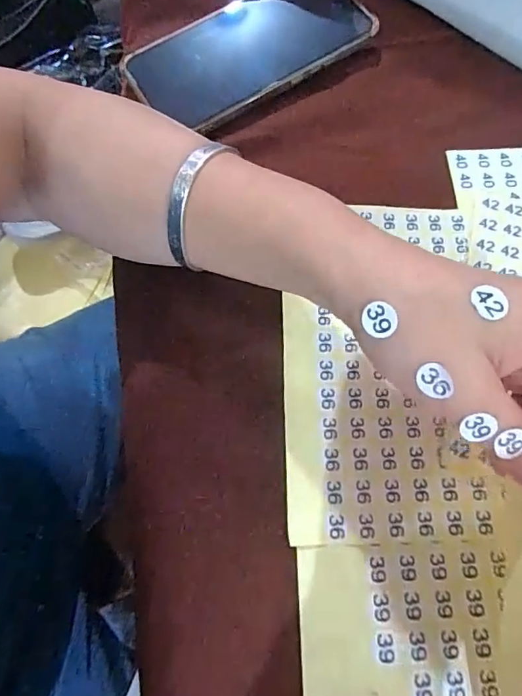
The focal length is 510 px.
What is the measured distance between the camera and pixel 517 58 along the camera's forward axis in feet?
0.994

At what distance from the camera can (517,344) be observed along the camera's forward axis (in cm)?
18.2

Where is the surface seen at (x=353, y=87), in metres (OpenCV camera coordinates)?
(0.061, -0.171, 0.296)

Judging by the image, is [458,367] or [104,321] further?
[104,321]

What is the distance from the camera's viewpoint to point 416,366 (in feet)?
0.604

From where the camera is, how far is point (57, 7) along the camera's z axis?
2.154 ft

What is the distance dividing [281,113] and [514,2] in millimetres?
186

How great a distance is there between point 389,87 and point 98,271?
0.479 meters

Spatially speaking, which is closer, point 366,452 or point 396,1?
point 366,452

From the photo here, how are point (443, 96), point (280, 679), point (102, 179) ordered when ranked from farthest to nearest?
point (443, 96), point (280, 679), point (102, 179)

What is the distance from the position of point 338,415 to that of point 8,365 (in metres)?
0.351

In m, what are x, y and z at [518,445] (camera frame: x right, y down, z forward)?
(0.091, 0.029, 0.192)

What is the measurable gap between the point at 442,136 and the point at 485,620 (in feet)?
0.824

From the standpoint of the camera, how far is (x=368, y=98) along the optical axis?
297 mm

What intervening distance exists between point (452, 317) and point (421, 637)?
0.152 metres

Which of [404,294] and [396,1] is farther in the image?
[396,1]

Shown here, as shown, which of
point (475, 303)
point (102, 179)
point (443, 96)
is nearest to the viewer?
point (475, 303)

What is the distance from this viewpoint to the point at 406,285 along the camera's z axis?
0.183 m

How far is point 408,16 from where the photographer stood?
30.0 centimetres

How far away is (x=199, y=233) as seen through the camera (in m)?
0.221

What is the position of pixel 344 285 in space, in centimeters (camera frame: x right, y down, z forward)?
(3.2, -2.7, 19.1)

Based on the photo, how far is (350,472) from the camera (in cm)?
26.5

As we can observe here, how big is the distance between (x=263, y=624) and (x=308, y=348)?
4.76 inches
